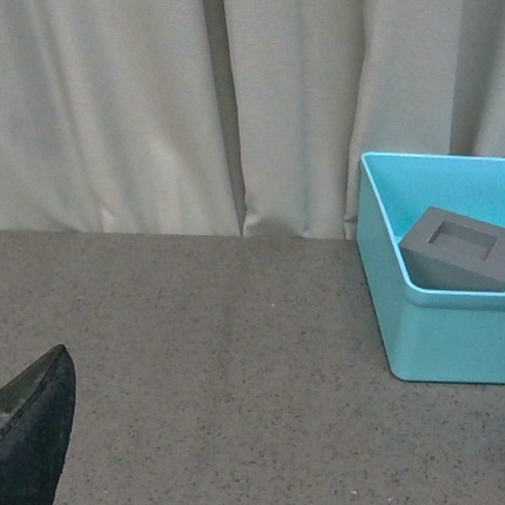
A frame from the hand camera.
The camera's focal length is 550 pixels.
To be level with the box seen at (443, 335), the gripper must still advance 25.1 centimeters.
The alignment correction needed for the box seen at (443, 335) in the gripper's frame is 14.0 centimeters right and 19.1 centimeters down.
